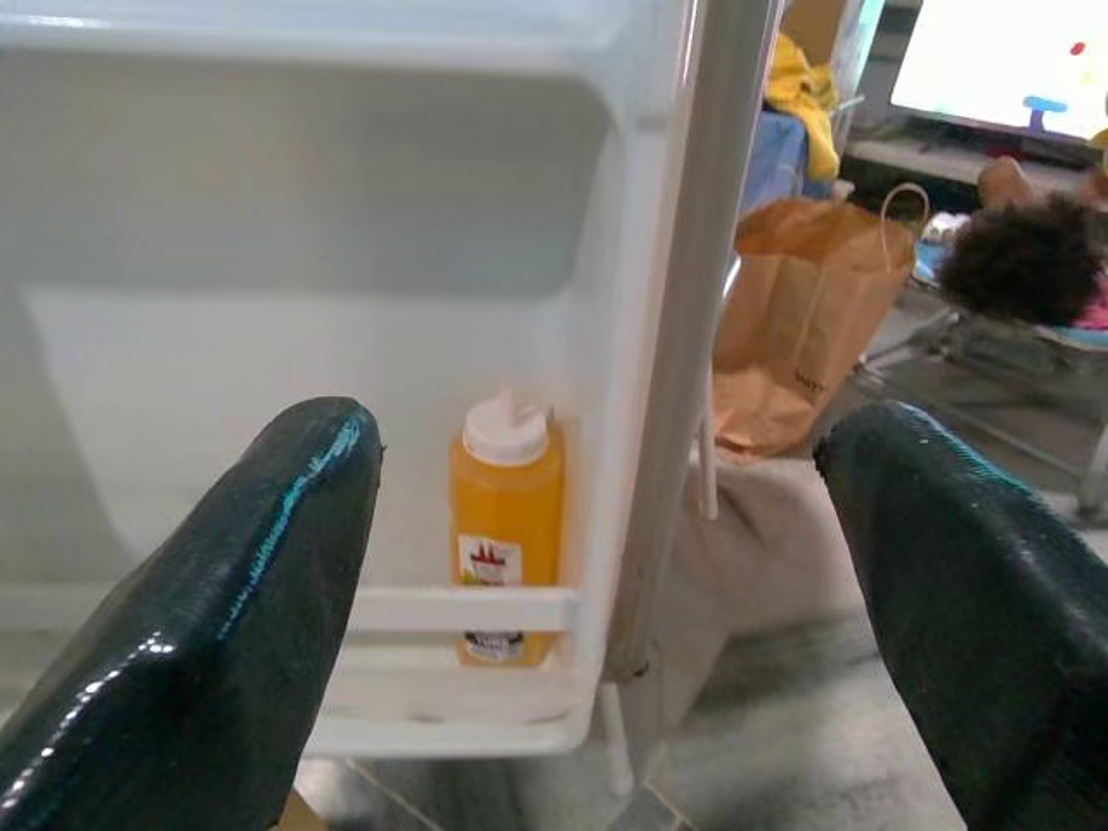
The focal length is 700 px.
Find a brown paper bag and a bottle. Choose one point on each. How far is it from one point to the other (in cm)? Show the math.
Brown paper bag: at (814, 331), depth ≈ 95.4 cm
Bottle: at (506, 521), depth ≈ 33.3 cm
Gap in the image plane ≈ 41.5 cm
Depth gap = 95.4 - 33.3 = 62.1 cm
Total distance = √(gap in the image plane² + depth gap²) = √(41.5² + 62.1²) = 74.7 cm
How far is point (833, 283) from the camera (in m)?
0.91
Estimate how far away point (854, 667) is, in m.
0.78
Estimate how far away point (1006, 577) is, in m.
0.07
